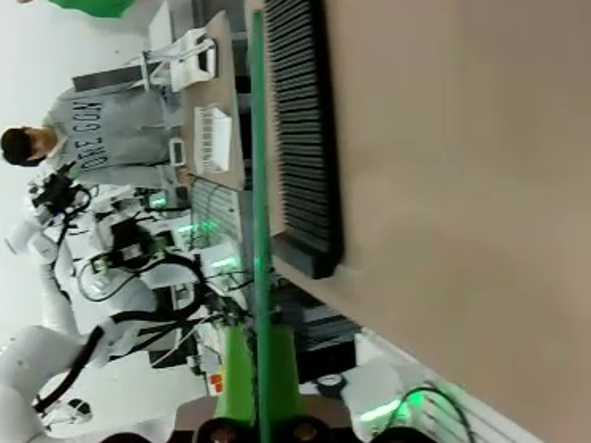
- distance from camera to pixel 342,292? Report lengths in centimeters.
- About 79.7 centimeters
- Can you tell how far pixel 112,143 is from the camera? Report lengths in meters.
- About 2.896 meters
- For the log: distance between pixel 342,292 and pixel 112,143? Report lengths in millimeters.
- About 2394 millimeters
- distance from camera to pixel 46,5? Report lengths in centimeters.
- About 473.6 centimeters
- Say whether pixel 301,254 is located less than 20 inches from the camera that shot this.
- No
